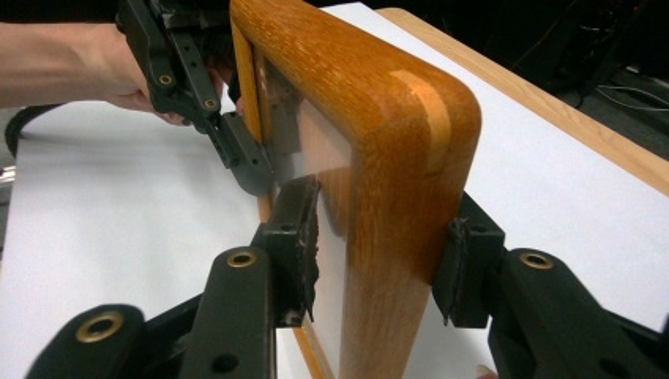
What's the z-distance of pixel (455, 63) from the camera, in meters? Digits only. 0.466
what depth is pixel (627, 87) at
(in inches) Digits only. 66.5
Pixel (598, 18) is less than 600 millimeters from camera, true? No
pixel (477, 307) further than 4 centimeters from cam Yes
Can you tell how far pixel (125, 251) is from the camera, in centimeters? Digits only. 24.7
